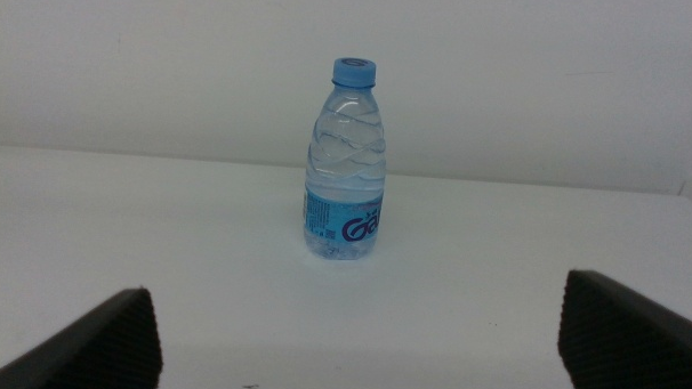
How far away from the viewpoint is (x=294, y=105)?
2.016 feet

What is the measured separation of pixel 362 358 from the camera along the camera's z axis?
1.159 ft

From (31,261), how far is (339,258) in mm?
243

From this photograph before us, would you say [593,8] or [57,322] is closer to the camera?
[57,322]

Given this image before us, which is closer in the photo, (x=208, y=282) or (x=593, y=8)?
(x=208, y=282)

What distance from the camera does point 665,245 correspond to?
0.539 m

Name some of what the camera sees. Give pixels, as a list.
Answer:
- water bottle [347,162]

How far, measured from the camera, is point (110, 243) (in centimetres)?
43.6

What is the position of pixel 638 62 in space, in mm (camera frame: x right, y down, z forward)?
(335, -151, 601)

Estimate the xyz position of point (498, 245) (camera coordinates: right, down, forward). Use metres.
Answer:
(0.148, 0.050, 0.505)

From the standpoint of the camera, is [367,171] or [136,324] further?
[367,171]

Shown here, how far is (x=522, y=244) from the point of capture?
51.2 centimetres

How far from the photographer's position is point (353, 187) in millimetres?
391

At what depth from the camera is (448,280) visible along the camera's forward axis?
1.461ft

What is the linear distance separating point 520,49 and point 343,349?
1.340ft

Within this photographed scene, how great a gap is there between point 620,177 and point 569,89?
0.149 metres

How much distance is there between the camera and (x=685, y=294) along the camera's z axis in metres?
0.462

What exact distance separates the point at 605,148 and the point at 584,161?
0.094 ft
